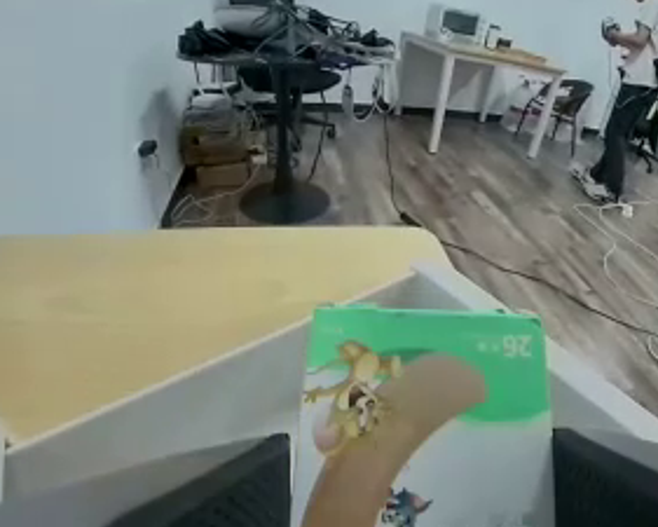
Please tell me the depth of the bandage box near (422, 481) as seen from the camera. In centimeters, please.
It's about 7.3 centimeters away.
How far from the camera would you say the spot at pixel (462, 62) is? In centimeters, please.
It's about 273.7 centimeters away.
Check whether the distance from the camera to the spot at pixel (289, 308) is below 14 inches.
Yes.
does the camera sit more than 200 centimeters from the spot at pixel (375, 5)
Yes.
